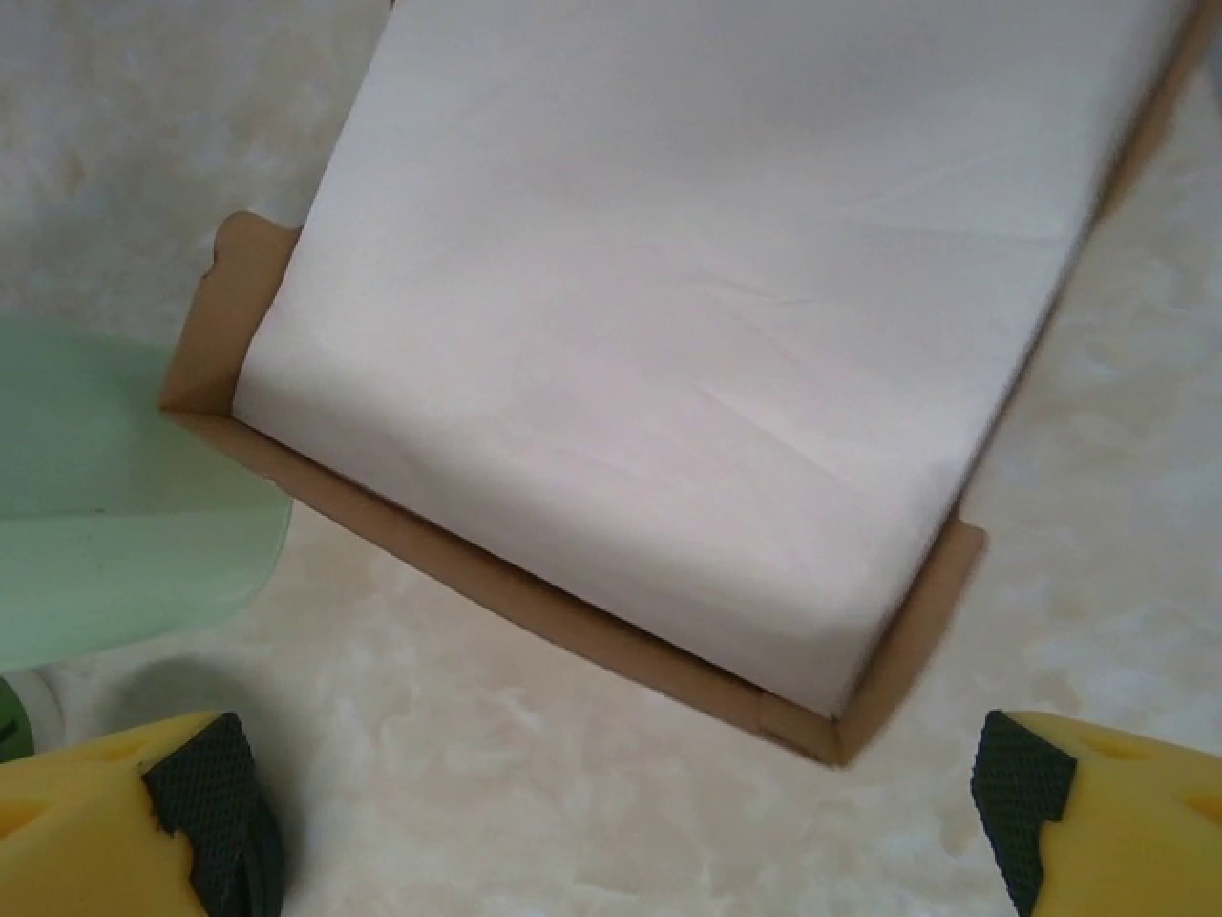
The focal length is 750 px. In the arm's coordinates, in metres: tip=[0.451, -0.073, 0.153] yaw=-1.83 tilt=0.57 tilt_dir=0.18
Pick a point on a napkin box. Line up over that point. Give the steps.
Napkin box: pixel (707, 325)
Going straight down, the gripper lands at: (720, 622)
Gap right in the picture ≈ -0.003 m
Gap up in the picture ≈ 0.080 m
Picture right, in the arm's axes = (cos(yaw), sin(yaw)) = (cos(-1.83), sin(-1.83)) = (-0.256, -0.967)
Picture up, in the arm's axes = (-sin(yaw), cos(yaw)) = (0.967, -0.256)
Move = gap right · picture right + gap up · picture up = -0.003 · (-0.256, -0.967) + 0.080 · (0.967, -0.256) = (0.078, -0.018) m
New position = tip + move = (0.451, -0.073) + (0.078, -0.018) = (0.529, -0.091) m
Length of the move = √(0.078² + (-0.018)²) = 0.080 m
Lined up to begin with (within 0.02 m)? 0.080 ≥ 0.02, so no
